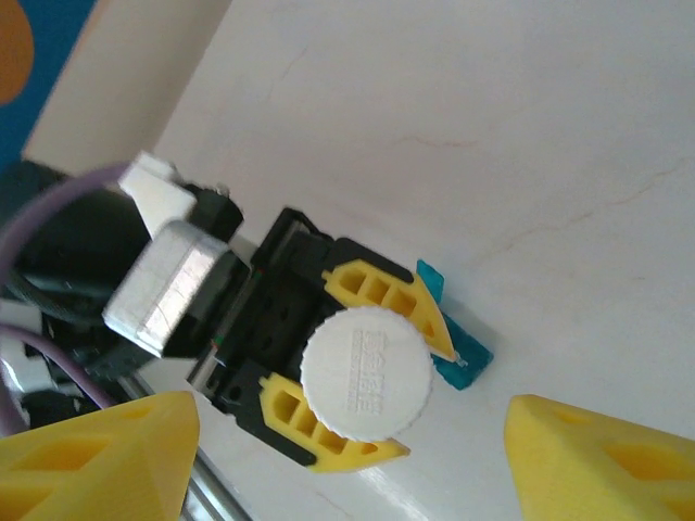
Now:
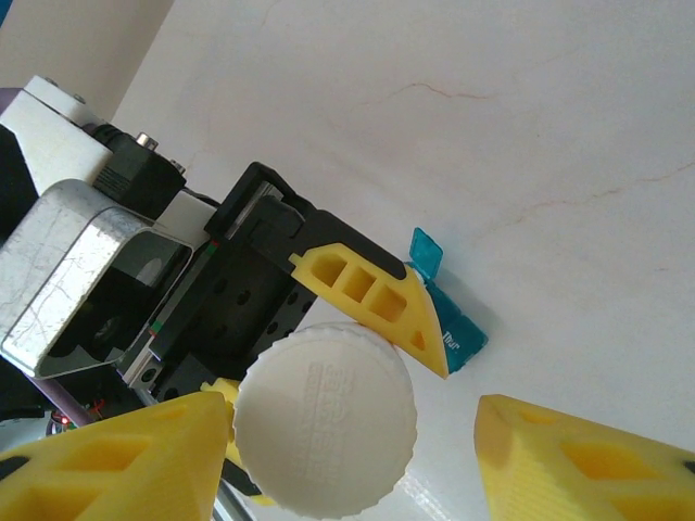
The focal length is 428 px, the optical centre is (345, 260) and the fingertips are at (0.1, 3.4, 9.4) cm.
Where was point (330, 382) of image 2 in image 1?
[369, 342]
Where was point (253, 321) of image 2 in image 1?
[291, 336]
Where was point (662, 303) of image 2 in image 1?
[644, 308]
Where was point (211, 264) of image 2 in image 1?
[258, 287]
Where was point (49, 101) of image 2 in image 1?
[152, 170]
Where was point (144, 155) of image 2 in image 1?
[222, 200]
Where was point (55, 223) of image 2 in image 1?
[171, 247]
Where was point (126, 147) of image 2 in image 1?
[208, 195]
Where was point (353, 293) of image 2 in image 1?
[374, 297]
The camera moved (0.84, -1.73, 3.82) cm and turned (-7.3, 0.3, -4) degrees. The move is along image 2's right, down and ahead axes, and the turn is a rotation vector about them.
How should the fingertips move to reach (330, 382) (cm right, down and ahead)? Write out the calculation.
Match in image 1: (369, 342)
Lens distortion: small
Without the rotation = (369, 342) rotated by (7.3, -0.3, 4) degrees = (363, 288)
Parallax in y = 288 − 382 = -94 px
Pixels from centre = 288 − 260 = 28 px
Depth = (focal length × move down − pixels from centre × move ahead) / parallax = (428 × (-1.73) − 28 × 3.82) / (-94) = (-740.44 − 106.96) / (-94) = -847.4 / (-94) = 9.0 cm
Right of the camera = (x − centre x) × depth / focal length = (330 − 345) × 9.0 / 428 = -0.3 cm
Down from the camera = (y − centre y) × depth / focal length = (382 − 260) × 9.0 / 428 = 2.6 cm
Offset = (right, down, depth) − fingertips = (-0.3, 2.6, 9.0) − (0.1, 3.4, 9.4) = (-0.4, -0.8, -0.4) cm
If I closed now, would that point be between the fingertips? yes
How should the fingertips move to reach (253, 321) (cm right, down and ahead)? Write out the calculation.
Match in image 1: (291, 336)
Lens distortion: small
Without the rotation = (291, 336) rotated by (7.3, -0.3, 4) degrees = (286, 277)
Parallax in y = 277 − 321 = -44 px
Pixels from centre = 277 − 260 = 17 px
Depth = (focal length × move down − pixels from centre × move ahead) / parallax = (428 × (-1.73) − 17 × 3.82) / (-44) = (-740.44 − 64.94) / (-44) = -805.38 / (-44) = 18.3 cm
Right of the camera = (x − centre x) × depth / focal length = (253 − 345) × 18.3 / 428 = -3.9 cm
Down from the camera = (y − centre y) × depth / focal length = (321 − 260) × 18.3 / 428 = 2.6 cm
Offset = (right, down, depth) − fingertips = (-3.9, 2.6, 18.3) − (0.1, 3.4, 9.4) = (-4.0, -0.8, 8.9) cm
If I closed now, would that point be between the fingertips? no
